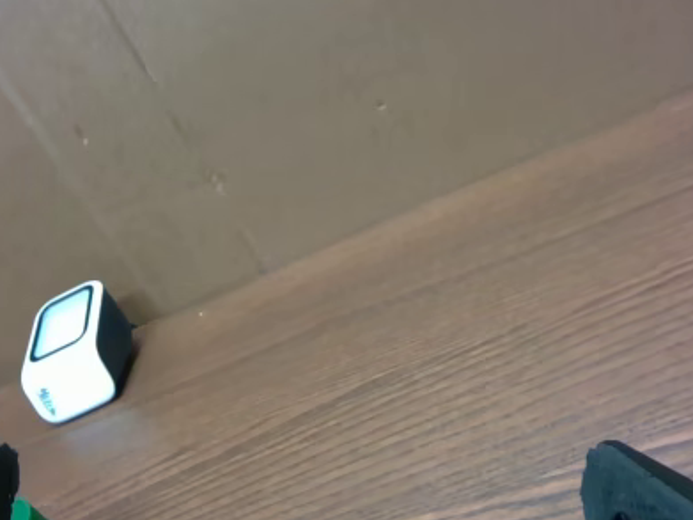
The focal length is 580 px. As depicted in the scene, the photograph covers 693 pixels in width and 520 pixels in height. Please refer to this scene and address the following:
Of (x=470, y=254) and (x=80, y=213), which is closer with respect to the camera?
(x=470, y=254)

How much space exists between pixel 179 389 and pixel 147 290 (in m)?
0.20

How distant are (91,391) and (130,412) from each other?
0.180ft

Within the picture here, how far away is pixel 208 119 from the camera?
1.927 ft

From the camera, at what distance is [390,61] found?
56.3 centimetres

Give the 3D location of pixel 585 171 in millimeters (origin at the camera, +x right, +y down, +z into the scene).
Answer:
(216, -81, 536)

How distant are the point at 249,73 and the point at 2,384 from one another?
21.24 inches

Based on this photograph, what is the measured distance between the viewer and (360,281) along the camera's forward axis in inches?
21.65

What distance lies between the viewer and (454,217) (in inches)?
22.63

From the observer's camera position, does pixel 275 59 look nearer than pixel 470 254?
No

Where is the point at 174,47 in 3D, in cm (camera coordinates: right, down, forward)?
(-17.0, -20.9, 55.3)

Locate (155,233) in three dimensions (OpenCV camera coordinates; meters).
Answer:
(-0.220, -0.031, 0.647)

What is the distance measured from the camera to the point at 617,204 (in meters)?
0.47

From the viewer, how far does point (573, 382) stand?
335mm

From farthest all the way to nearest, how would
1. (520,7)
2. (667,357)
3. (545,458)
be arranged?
(520,7)
(667,357)
(545,458)

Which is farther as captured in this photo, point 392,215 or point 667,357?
point 392,215

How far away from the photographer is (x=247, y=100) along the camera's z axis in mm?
579

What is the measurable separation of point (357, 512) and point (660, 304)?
21.9cm

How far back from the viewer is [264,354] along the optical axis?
1.680ft

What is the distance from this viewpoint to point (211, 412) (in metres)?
0.47

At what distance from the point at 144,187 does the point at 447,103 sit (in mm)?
335

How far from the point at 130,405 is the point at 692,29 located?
2.093 feet

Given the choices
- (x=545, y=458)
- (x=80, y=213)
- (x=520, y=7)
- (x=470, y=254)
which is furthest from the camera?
(x=80, y=213)
